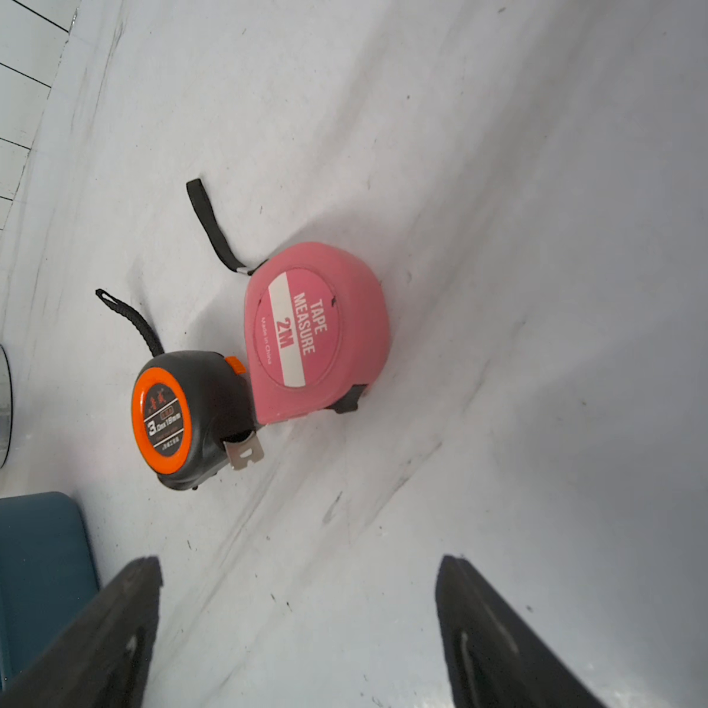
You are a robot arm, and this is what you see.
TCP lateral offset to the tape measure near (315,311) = Right by 5 mm.
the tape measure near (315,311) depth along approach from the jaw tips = 68 mm.
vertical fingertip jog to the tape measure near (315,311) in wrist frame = Up by 38 mm.
